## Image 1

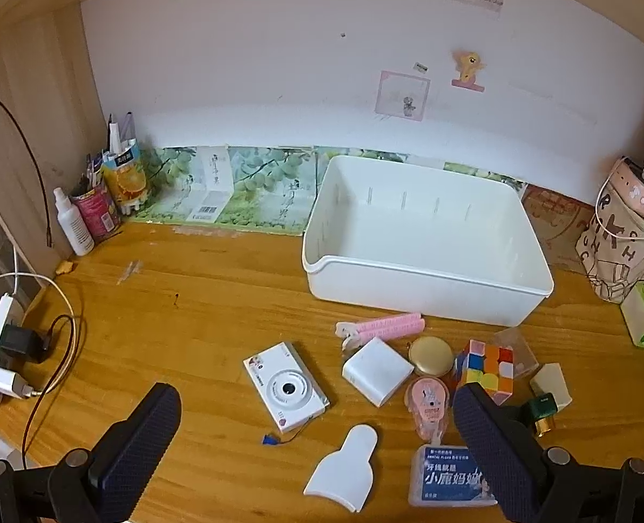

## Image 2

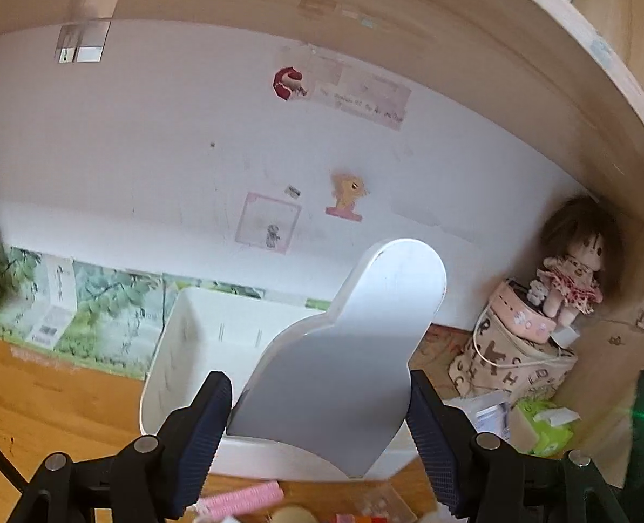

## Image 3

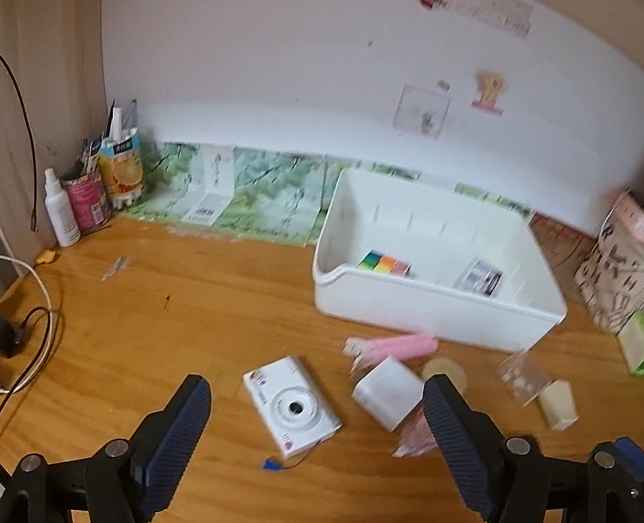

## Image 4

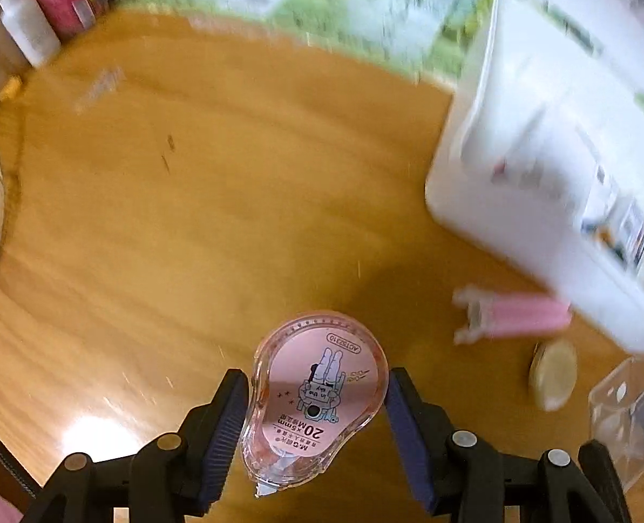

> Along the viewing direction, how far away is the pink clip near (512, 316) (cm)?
21.5
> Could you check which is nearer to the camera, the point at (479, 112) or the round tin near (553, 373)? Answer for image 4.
round tin near (553, 373)
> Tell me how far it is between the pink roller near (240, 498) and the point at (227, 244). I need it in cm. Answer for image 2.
30.9
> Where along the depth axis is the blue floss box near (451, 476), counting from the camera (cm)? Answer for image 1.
23.4
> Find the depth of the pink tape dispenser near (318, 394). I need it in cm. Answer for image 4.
10.5
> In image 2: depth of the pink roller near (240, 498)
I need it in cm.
25.8
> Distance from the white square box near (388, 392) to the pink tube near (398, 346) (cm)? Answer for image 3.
6.3
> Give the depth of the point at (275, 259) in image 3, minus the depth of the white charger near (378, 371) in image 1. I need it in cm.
13.6
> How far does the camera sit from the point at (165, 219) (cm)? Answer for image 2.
39.8
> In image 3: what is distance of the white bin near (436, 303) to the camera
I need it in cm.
33.5
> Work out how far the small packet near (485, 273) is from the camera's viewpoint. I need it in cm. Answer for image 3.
43.1
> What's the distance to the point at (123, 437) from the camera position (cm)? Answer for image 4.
17.3
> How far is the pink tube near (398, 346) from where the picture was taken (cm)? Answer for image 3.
33.6
